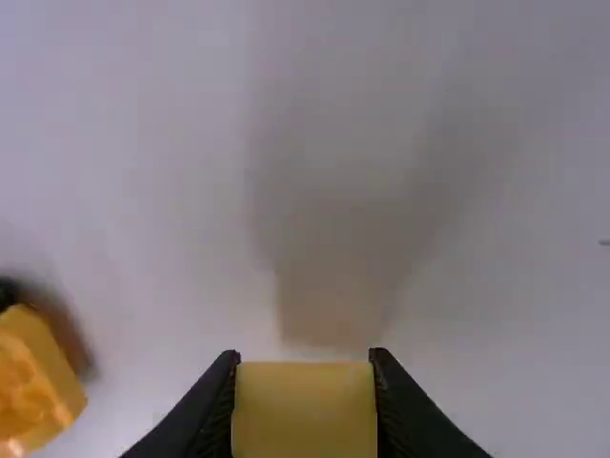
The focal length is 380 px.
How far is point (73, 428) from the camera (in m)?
0.180
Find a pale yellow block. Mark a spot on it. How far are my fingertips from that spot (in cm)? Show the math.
Where the fingertips would meet: at (308, 370), depth ≈ 9.5 cm
Pale yellow block: at (297, 409), depth ≈ 8.4 cm
Ahead = object depth - fingertip depth = 8.4 - 9.5 = -1.1 cm
Right of the fingertips ≈ -0.3 cm
Down from the fingertips ≈ 0.5 cm
Total distance = √(ahead² + right² + down²) = √((-1.1)² + (-0.3)² + 0.5²) = 1.2 cm
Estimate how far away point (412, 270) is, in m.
0.101
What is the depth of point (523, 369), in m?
0.117
